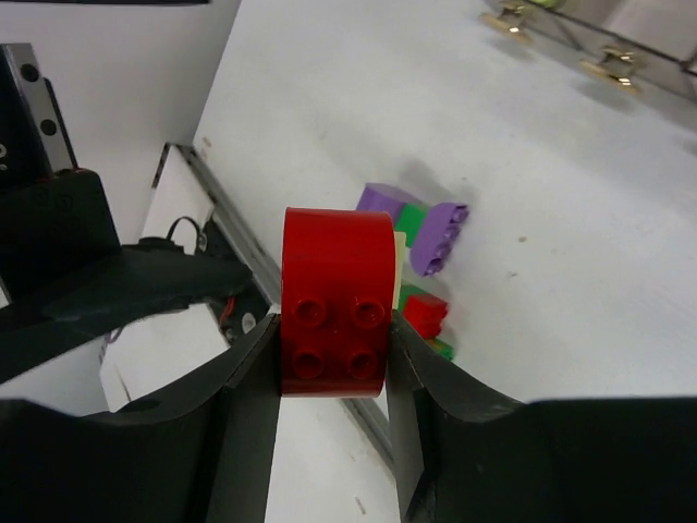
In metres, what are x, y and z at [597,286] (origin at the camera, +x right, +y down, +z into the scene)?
(0.162, 0.014, 0.280)

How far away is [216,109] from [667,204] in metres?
0.582

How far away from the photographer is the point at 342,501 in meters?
0.439

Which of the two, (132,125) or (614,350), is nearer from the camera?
(614,350)

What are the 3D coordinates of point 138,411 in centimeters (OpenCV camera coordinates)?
(-3.4, 2.3, 6.8)

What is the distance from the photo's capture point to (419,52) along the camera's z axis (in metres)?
0.383

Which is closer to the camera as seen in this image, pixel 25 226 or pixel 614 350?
pixel 25 226

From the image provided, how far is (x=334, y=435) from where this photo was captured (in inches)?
17.67

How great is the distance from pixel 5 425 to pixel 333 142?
0.451 meters

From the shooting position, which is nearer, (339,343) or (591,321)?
(339,343)

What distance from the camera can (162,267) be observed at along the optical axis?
17.7cm

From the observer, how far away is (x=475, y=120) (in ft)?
1.130

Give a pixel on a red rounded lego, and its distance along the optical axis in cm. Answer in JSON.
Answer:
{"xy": [334, 300], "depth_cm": 12.1}

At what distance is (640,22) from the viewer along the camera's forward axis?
0.265 metres

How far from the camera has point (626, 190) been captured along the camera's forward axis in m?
0.269

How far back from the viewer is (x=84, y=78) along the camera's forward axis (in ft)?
2.039

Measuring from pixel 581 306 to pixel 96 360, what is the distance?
1071mm

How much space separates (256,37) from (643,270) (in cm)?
53.0
